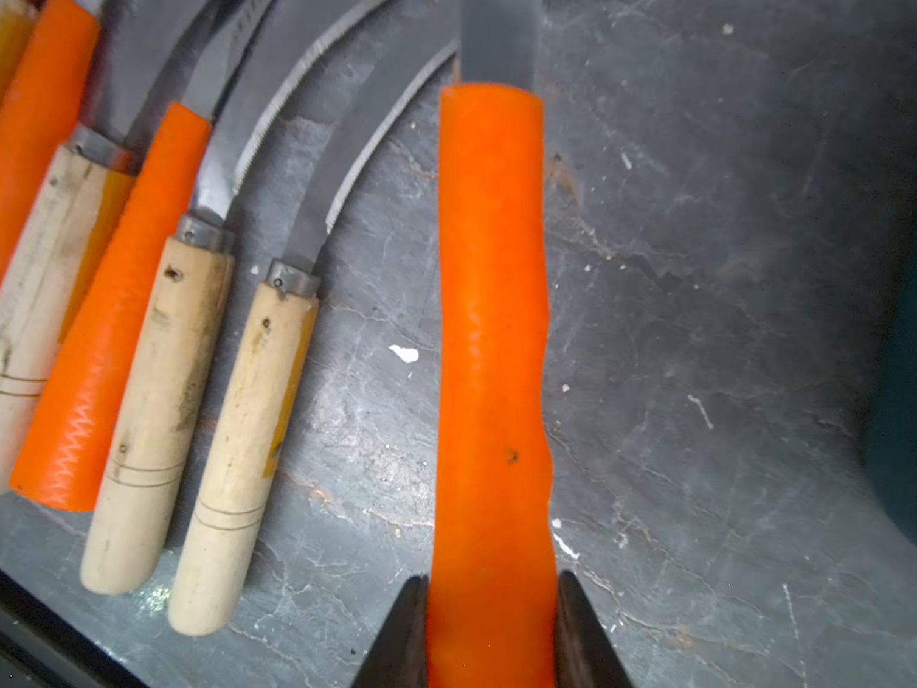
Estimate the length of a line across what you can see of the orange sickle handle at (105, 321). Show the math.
Physical size ≈ 14.3 cm
Opposite edges: (48, 506), (173, 104)
Size in the image = sqrt((173 - 48)^2 + (506 - 104)^2) = 421 px
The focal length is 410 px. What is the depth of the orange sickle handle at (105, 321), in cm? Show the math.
Depth = focal length * physical size / size in the image = 410 * 14.3 / 421 = 13.9 cm
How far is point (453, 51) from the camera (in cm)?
14.3
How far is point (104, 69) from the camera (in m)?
0.148
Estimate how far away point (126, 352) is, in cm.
14.8
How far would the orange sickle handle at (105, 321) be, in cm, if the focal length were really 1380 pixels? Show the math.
Depth = focal length * physical size / size in the image = 1380 * 14.3 / 421 = 46.9 cm
